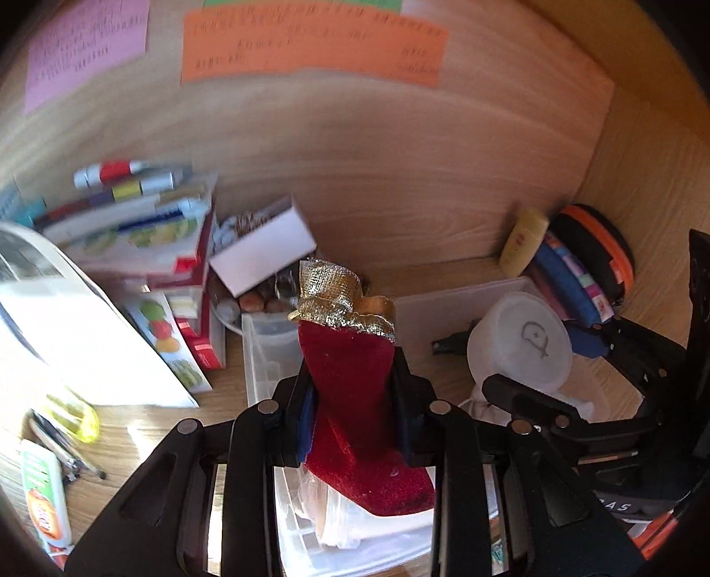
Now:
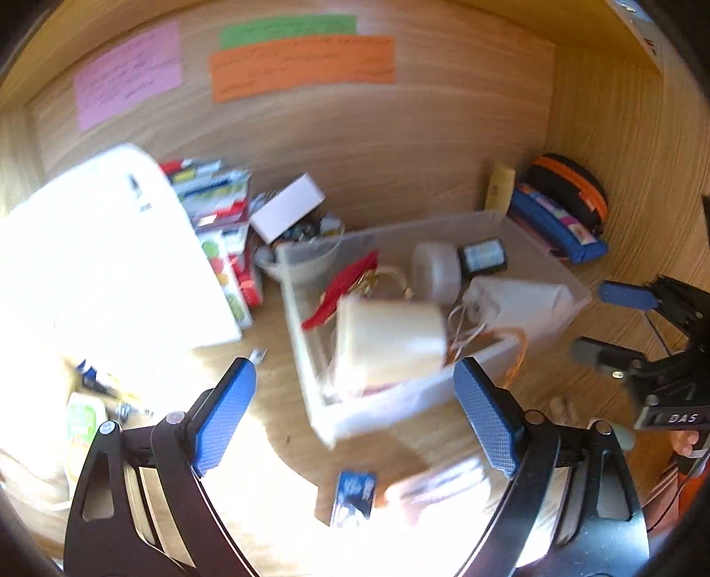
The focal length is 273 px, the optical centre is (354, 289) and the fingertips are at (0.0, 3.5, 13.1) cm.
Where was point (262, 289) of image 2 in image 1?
[224, 349]
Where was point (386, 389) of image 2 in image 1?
[368, 544]
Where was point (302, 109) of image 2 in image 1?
[305, 105]
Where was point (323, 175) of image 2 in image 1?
[321, 198]
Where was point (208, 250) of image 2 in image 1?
[149, 312]
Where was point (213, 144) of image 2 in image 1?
[175, 141]
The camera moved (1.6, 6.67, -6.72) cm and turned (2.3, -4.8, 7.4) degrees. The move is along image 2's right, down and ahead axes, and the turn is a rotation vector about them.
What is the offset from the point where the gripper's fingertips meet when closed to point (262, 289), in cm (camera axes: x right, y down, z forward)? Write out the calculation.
Same point in image 1: (224, 349)
Lens distortion: significant, but it mostly cancels in the depth
Without the rotation = (224, 349) rotated by (-2.3, 4.8, -7.4) degrees = (259, 373)
Disparity in y = 373 − 289 = 84 px
Pixels from centre = 373 − 289 = 84 px
Depth = (focal length × move down − pixels from centre × move ahead) ÷ disparity = (273 × 6.67 − 84 × (-6.72)) ÷ 84 = (1820.91 − (-564.48)) ÷ 84 = 2385.39 ÷ 84 = 28.4 cm
Right of the camera ≈ -10.0 cm
Down from the camera ≈ 0.0 cm
From the fingertips = (right, down, depth) − fingertips = (-10.0, 0.0, 28.4) − (0.0, 3.5, 13.1) = (-10.0, -3.5, 15.3) cm
Between the fingers? no
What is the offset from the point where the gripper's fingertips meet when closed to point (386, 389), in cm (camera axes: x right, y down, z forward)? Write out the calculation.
Same point in image 1: (368, 544)
Lens distortion: too large to triangulate
Depth ≈ 14.6 cm
Right of the camera ≈ 1.8 cm
Down from the camera ≈ 5.6 cm
From the fingertips = (right, down, depth) − fingertips = (1.8, 5.6, 14.6) − (0.0, 3.5, 13.1) = (1.8, 2.1, 1.5) cm
Between the fingers? no
